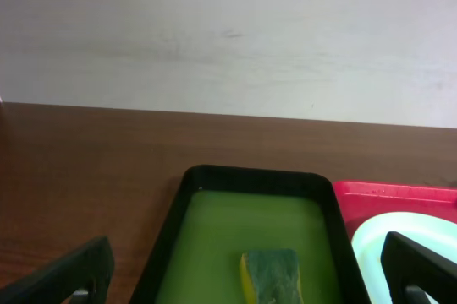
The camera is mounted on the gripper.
Please identify whether the red tray at <368, 199> or the sponge is closer to the gripper's fingertips. The sponge
How must the red tray at <368, 199> translate in the camera frame (left/right, up/down, forward/back) to arrive where the smeared plate at <447, 237> is? Right by 6.7 cm; down by 3.5 cm; back by 6.2 cm
